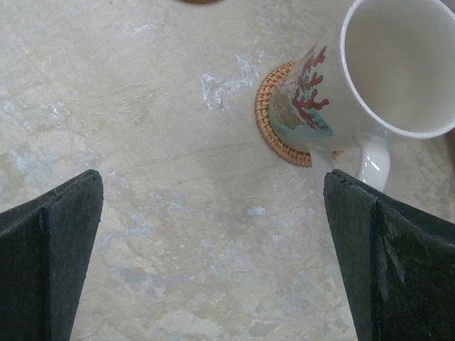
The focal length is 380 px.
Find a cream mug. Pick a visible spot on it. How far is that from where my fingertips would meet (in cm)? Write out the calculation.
Where the fingertips would meet: at (213, 177), depth: about 15.0 cm
Cream mug: at (377, 89), depth: about 29.4 cm
Ahead = object depth - fingertip depth = 29.4 - 15.0 = 14.4 cm
Right of the fingertips: about 12.7 cm
Down from the fingertips: about -5.4 cm
Distance = sqrt(ahead^2 + right^2 + down^2) = sqrt(14.4^2 + 12.7^2 + (-5.4)^2) = 19.9 cm
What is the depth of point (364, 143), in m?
0.219
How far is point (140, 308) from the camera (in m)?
0.294
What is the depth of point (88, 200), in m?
0.132
